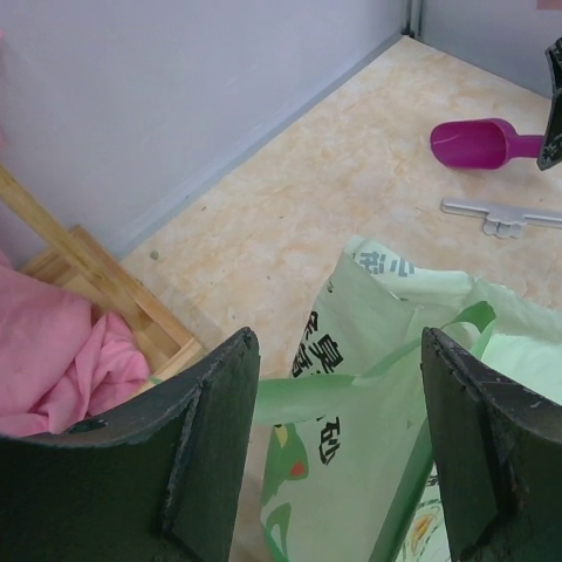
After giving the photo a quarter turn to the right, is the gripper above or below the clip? above
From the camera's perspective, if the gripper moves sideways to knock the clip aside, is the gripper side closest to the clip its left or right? right
